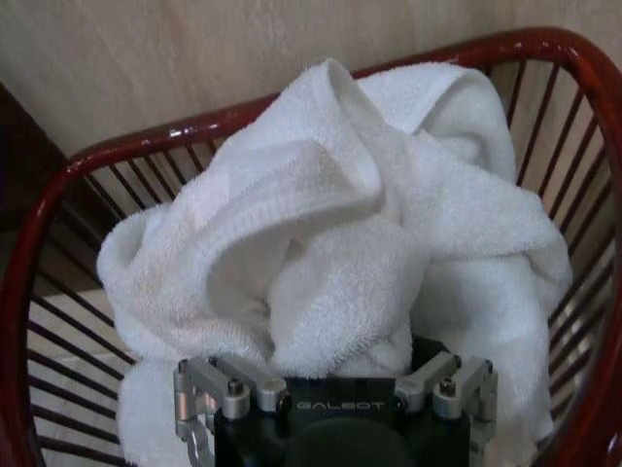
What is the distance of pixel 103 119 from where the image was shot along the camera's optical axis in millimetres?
263

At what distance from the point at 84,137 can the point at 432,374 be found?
1.017 feet

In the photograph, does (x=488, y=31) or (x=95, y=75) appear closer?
(x=488, y=31)

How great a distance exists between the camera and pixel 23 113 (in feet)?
0.856

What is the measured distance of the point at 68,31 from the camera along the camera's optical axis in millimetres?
223

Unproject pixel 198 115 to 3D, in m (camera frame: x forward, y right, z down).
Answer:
(0.246, -0.092, -0.073)

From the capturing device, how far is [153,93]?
0.247 m

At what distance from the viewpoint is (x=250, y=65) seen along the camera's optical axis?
23.3cm

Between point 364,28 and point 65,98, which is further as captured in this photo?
point 65,98

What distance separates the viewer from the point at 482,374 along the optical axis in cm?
15.0

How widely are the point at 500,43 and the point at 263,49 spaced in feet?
0.518

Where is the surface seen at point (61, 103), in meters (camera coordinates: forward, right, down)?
(0.256, -0.209, -0.083)

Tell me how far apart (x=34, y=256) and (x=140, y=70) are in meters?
0.130

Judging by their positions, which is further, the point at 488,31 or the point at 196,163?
the point at 196,163

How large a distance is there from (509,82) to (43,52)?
1.119ft

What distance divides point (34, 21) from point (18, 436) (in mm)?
205

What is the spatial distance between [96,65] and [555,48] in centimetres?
31.8

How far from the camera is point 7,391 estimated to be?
0.185 metres

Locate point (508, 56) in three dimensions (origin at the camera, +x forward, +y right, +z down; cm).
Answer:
(20.3, 12.5, -8.8)

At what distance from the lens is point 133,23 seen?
218 millimetres

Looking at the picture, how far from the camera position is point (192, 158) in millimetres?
263
